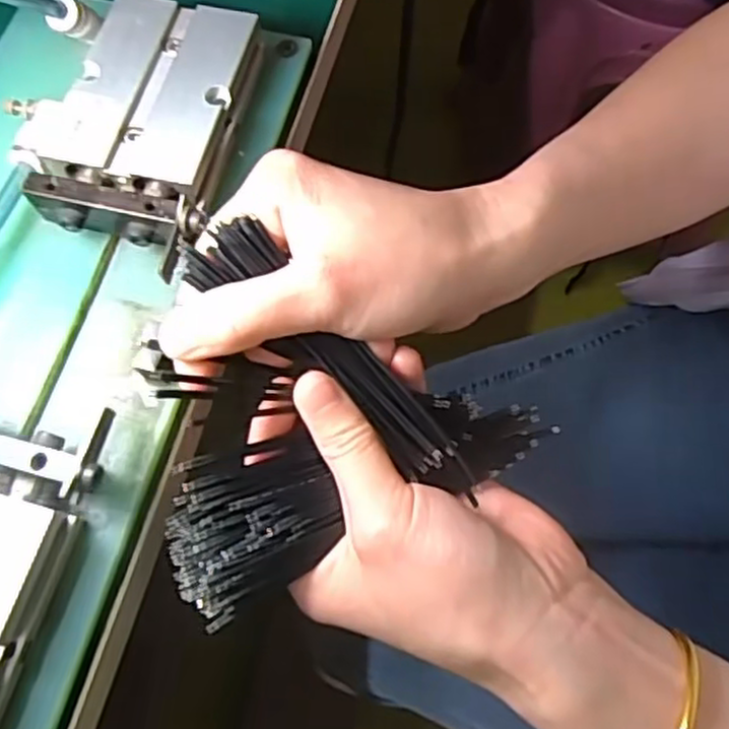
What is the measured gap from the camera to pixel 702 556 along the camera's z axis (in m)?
0.437

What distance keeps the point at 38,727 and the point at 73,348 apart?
10.8 centimetres

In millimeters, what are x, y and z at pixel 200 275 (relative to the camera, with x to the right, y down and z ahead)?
(-50, -27, 222)

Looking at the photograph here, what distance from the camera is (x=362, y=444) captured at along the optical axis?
0.753 feet

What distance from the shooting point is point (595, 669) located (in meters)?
0.218

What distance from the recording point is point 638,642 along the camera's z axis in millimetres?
229

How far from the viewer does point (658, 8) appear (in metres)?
0.617

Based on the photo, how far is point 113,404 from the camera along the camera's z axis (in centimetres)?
23.5

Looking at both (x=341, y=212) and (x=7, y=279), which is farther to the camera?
(x=7, y=279)

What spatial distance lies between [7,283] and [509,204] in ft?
0.560

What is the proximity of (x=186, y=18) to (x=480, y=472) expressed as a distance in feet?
0.637

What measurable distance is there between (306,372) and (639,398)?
0.283 metres

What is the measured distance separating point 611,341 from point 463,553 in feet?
0.963

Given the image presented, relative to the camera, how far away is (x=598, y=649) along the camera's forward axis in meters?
0.221

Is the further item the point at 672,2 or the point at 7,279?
the point at 672,2

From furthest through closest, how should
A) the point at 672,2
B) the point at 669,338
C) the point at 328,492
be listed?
the point at 672,2
the point at 669,338
the point at 328,492

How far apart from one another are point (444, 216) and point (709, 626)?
31.5cm

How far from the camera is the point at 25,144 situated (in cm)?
24.5

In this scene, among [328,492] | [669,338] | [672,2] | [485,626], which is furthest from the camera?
[672,2]

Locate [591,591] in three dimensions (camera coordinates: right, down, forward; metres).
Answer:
(0.070, 0.069, 0.232)

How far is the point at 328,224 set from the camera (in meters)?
0.217

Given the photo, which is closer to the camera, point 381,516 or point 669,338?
point 381,516

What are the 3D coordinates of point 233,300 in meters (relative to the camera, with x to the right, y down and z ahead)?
(-0.038, -0.019, 0.215)
